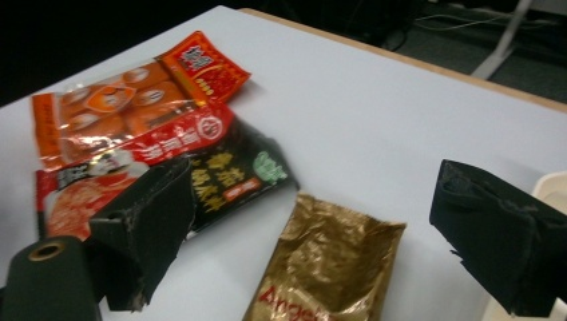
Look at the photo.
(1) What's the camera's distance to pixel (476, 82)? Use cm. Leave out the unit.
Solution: 36.8
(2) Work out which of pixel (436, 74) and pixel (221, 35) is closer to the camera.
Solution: pixel (436, 74)
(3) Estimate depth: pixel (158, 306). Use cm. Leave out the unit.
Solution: 22.0
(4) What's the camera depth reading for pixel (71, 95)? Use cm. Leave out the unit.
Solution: 38.0
